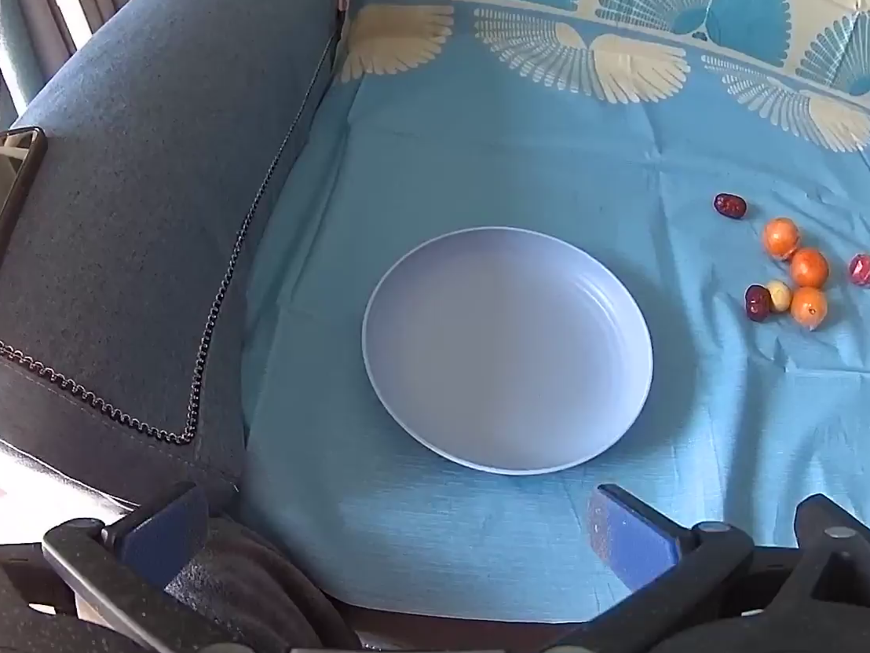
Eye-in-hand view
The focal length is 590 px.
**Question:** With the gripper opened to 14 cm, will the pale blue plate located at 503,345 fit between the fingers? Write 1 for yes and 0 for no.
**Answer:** 0

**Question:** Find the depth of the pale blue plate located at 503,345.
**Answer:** Approximately 39.9 cm

